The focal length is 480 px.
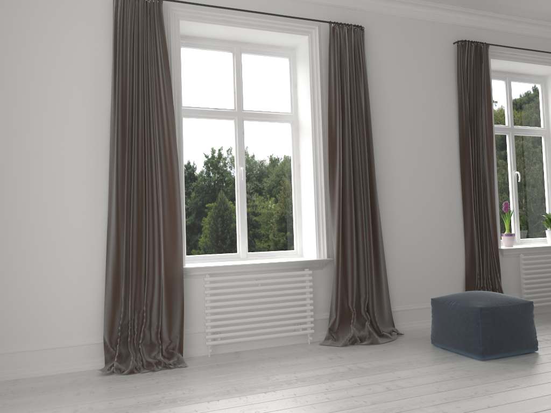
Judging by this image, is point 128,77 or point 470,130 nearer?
point 128,77

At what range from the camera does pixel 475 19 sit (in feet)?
15.6

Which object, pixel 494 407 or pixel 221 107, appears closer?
pixel 494 407

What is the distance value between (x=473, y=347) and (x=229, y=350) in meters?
1.77

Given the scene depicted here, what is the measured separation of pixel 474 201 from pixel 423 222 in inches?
23.3

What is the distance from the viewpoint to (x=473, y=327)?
326 centimetres

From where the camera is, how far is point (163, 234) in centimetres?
344

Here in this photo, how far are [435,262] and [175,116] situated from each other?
2677 millimetres

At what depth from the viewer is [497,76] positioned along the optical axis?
17.4ft

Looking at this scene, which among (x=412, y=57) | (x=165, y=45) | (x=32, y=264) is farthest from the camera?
(x=412, y=57)

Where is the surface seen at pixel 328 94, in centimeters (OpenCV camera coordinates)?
(45, -95, 405)

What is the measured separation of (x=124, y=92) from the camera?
3.45 metres

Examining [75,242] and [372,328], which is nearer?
[75,242]

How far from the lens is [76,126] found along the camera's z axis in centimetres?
341

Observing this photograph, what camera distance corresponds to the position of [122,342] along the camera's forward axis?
11.0 feet

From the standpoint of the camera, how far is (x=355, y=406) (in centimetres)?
248

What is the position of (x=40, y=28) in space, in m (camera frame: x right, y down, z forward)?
(-1.66, -1.26, 3.37)

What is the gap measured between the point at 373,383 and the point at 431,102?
2.80 m

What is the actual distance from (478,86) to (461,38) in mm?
517

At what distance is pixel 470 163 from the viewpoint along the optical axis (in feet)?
14.9

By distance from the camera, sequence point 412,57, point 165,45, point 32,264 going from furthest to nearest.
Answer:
point 412,57 → point 165,45 → point 32,264

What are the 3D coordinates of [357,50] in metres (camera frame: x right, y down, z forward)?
(0.71, -1.36, 4.16)

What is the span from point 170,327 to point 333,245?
1466mm
